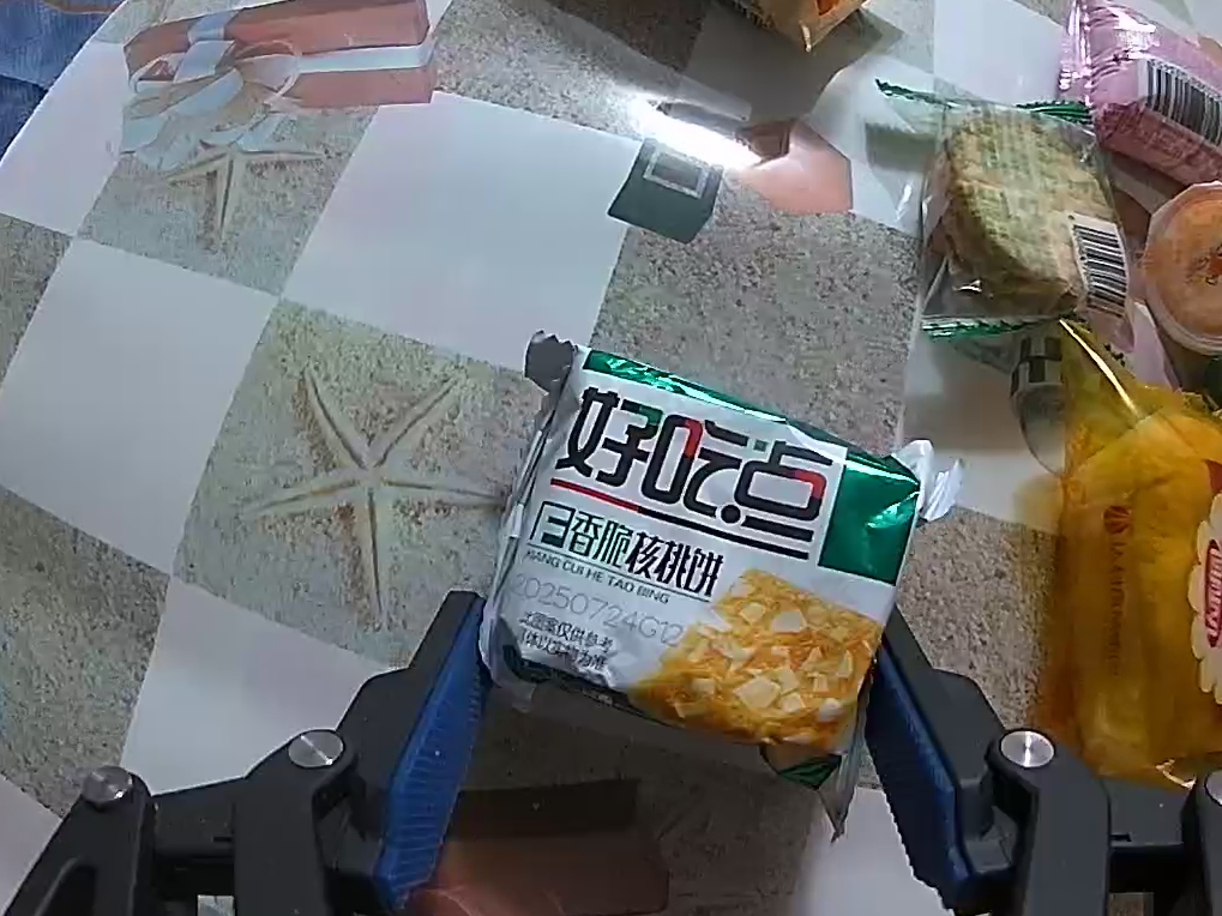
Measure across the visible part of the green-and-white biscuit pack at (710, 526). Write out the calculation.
Physical span ≈ 4.9 cm
Edge pixels: (643, 718), (753, 406)
Span in the image = √((753 − 643)² + (718 − 406)²) = 331 px
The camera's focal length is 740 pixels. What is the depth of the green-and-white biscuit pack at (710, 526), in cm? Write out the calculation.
Depth = focal length × physical span / span in the image = 740 × 4.9 / 331 = 11.0 cm
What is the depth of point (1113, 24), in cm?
17.4
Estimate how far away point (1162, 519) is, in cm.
11.2
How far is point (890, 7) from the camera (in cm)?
19.4
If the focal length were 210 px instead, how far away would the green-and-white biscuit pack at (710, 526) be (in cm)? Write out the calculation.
Depth = focal length × physical span / span in the image = 210 × 4.9 / 331 = 3.1 cm
